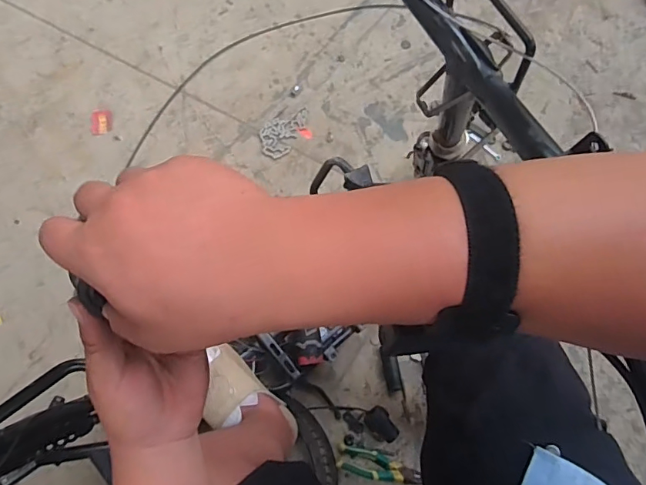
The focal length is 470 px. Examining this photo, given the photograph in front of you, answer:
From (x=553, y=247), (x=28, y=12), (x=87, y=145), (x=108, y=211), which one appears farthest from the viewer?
(x=28, y=12)

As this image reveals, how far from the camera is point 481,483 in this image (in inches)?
20.24

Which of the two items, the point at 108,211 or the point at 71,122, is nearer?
the point at 108,211

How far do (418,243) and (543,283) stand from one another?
0.177 ft

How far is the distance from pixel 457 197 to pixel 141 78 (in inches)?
50.57

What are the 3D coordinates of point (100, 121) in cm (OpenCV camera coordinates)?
(-58.3, -31.8, 124.1)

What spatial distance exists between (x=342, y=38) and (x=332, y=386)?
3.159ft

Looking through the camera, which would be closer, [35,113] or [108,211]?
[108,211]

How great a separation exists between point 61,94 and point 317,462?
112.2 cm

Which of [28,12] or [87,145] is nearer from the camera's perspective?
[87,145]

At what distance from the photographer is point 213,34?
53.32 inches

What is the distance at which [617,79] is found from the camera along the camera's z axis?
134.3 centimetres

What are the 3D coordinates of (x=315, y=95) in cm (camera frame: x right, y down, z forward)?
(-2.1, -40.2, 129.2)

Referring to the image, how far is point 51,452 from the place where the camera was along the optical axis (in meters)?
0.770

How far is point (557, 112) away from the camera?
1294 millimetres

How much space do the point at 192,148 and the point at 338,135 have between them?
1.253 feet

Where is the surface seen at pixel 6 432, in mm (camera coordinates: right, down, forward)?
(-432, 259, 645)

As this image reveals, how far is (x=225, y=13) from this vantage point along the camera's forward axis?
1381 mm

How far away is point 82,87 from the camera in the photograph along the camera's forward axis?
1270 mm

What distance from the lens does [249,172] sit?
1.207m

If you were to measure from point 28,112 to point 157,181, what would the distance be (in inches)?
49.64

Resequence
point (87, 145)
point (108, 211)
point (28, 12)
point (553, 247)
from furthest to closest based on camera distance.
point (28, 12) > point (87, 145) > point (108, 211) > point (553, 247)

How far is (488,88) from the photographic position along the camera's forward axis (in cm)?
34.4
